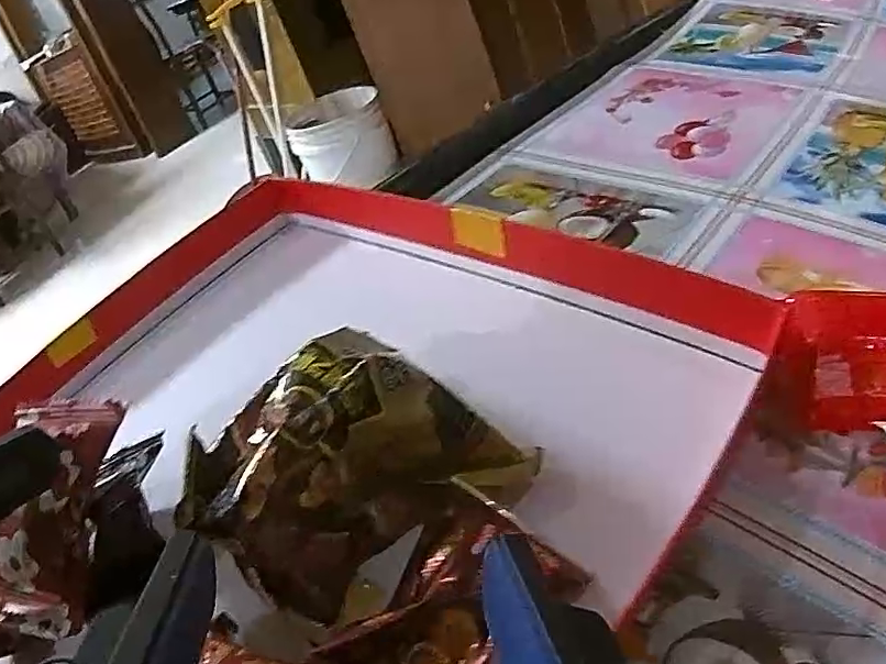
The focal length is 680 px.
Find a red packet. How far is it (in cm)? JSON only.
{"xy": [859, 358], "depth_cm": 16.0}
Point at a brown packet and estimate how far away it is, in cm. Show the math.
Pixel: (345, 449)
Edges: (236, 561), (449, 391)
Span in the image = sqrt((449 - 236)^2 + (561 - 391)^2) = 273 px
Real span: about 7.2 cm
Distance = focal length * real span / span in the image = 680 * 7.2 / 273 = 17.9 cm
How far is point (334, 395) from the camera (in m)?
0.178
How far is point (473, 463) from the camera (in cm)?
18.0
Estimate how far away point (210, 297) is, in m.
0.325
